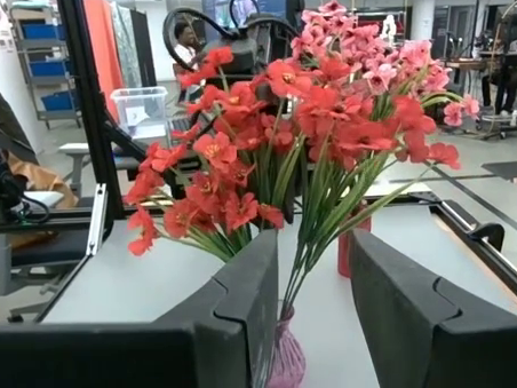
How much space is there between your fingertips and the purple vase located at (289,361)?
0.348 metres

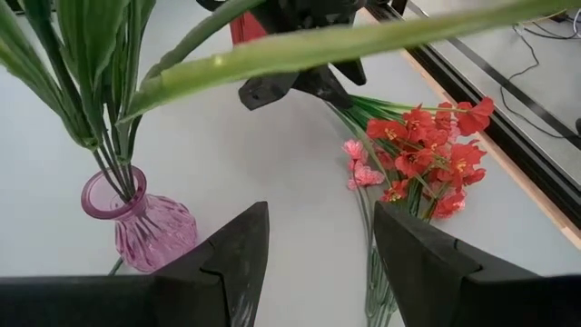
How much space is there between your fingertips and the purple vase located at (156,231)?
0.153 metres

